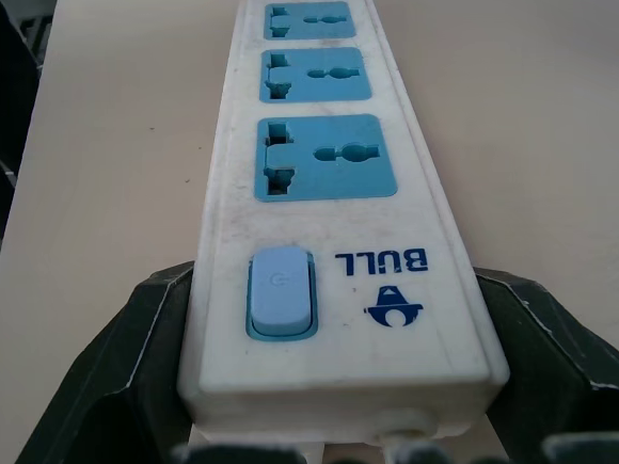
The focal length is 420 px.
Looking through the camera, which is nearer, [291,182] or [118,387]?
[118,387]

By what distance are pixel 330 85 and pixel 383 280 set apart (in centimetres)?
7.0

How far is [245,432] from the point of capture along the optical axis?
0.075 m

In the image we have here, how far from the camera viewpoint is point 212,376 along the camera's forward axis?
0.067 m

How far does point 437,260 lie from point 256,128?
0.195 ft

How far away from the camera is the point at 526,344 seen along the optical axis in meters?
0.068

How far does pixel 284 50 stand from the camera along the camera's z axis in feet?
0.454

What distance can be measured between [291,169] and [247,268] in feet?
0.100

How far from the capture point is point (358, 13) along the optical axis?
0.158 m

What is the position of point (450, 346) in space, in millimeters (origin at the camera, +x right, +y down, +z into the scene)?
(23, 19, 70)

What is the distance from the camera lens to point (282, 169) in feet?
0.330

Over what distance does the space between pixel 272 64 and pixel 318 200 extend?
6.8cm

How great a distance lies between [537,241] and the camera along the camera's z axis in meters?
0.133

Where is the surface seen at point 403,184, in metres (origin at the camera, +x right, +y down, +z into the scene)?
(0.021, -0.011, 0.097)

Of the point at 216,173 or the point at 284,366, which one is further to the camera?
the point at 216,173

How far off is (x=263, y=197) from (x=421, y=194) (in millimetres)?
35

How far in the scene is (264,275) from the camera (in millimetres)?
76

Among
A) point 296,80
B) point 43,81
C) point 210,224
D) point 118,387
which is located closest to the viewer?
point 118,387

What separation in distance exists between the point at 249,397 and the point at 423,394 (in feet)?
0.093

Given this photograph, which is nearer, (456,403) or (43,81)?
(456,403)

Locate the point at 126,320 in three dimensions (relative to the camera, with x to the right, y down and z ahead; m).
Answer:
(-0.030, 0.015, 0.068)

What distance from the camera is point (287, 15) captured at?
6.14 inches

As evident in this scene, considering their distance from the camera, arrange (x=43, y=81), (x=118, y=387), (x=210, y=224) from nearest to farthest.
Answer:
(x=118, y=387)
(x=210, y=224)
(x=43, y=81)
